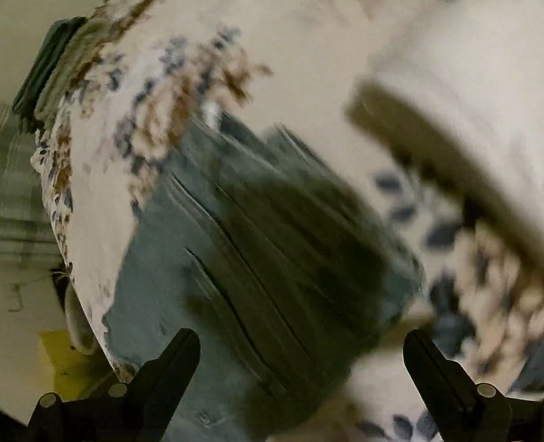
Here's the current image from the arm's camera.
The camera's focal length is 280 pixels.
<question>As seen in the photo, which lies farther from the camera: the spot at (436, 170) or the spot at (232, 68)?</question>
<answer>The spot at (232, 68)</answer>
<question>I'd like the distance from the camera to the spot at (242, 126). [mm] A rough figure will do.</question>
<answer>223mm</answer>
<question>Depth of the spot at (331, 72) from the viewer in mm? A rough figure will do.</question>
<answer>196mm</answer>
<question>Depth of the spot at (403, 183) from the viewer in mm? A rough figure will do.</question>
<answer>164mm</answer>
